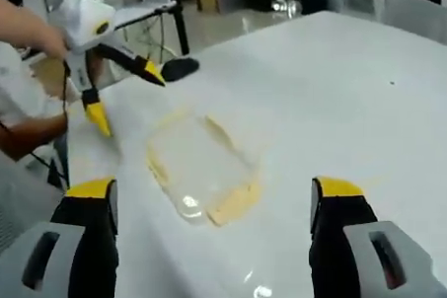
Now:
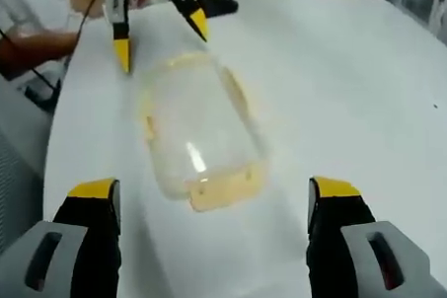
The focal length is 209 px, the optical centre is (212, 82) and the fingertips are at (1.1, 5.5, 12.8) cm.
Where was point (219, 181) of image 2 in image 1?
[230, 197]
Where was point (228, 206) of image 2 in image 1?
[242, 214]
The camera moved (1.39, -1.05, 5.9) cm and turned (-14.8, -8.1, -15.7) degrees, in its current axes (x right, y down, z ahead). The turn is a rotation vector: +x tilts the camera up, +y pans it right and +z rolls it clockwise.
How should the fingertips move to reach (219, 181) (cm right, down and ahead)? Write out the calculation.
Same point in image 1: (230, 197)
Lens distortion: too large to triangulate
Depth ~ 17.3 cm
Right of the camera ~ 0.6 cm
Down from the camera ~ 8.9 cm
Offset = (right, down, depth) - fingertips = (0.6, 8.9, 17.3) - (1.1, 5.5, 12.8) = (-0.5, 3.4, 4.5) cm
Between the fingers? no
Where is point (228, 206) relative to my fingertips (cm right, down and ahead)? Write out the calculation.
Same point in image 1: (242, 214)
Lens distortion: too large to triangulate
Depth ~ 15.5 cm
Right of the camera ~ 1.3 cm
Down from the camera ~ 10.6 cm
Offset = (right, down, depth) - fingertips = (1.3, 10.6, 15.5) - (1.1, 5.5, 12.8) = (0.2, 5.1, 2.7) cm
Between the fingers? no
